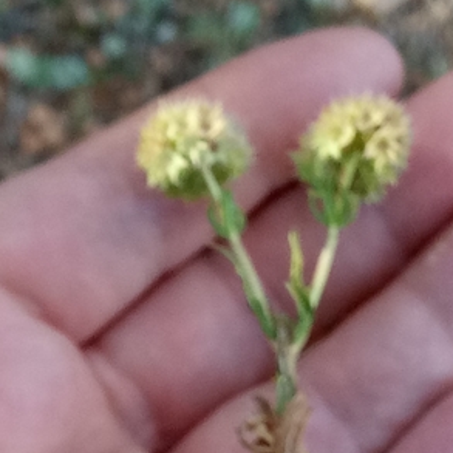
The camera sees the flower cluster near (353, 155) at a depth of 205 mm.
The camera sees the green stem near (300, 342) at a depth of 205 mm.
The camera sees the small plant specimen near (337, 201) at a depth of 208 mm.
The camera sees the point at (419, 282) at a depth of 219 mm.
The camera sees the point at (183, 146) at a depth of 203 mm.
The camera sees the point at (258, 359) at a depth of 226 mm.
